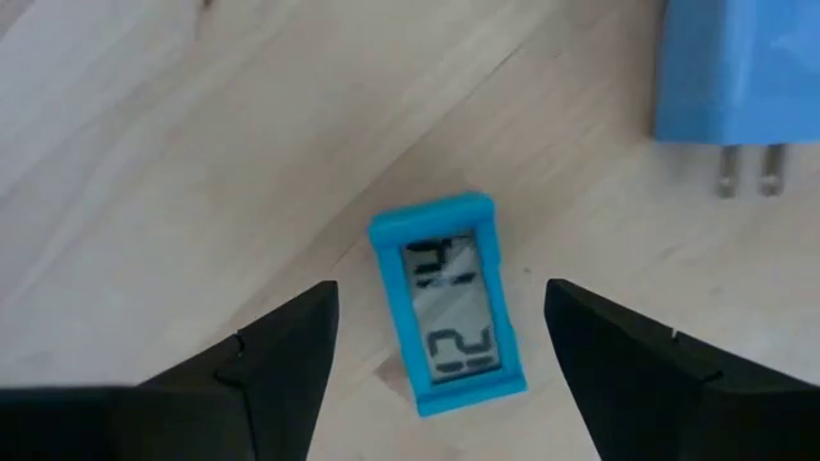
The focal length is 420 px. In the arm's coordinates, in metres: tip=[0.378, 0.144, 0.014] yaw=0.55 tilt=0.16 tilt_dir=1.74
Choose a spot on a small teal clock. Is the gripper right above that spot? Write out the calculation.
Small teal clock: pixel (433, 238)
Where the gripper would land: (441, 281)
Error right in the picture: about -0.003 m
Error up in the picture: about 0.014 m
Picture right, in the arm's axes = (cos(yaw), sin(yaw)) = (cos(0.55), sin(0.55)) = (0.853, 0.523)
Picture up, in the arm's axes = (-sin(yaw), cos(yaw)) = (-0.523, 0.853)
Move = error right * picture right + error up * picture up = -0.003 * (0.853, 0.523) + 0.014 * (-0.523, 0.853) = (-0.010, 0.010) m
Goal = tip + move = (0.378, 0.144) + (-0.010, 0.010) = (0.368, 0.154) m
Length of the move = sqrt((-0.010)^2 + 0.010^2) = 0.014 m
Lined up (within 0.02 m)? 0.014 < 0.02, so yes
